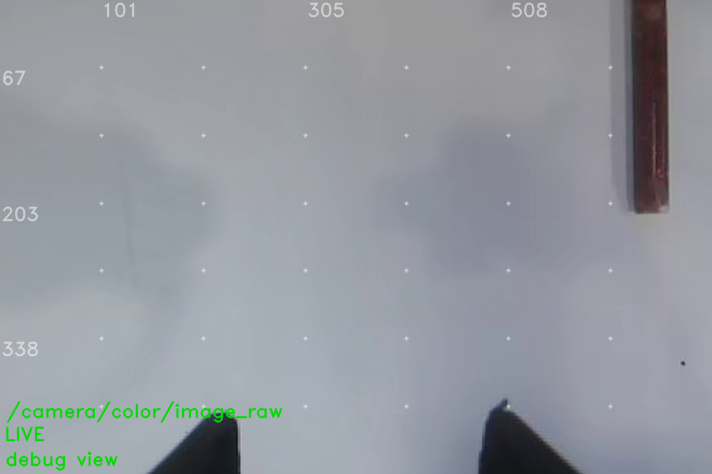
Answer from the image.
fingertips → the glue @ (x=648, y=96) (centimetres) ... 24.7
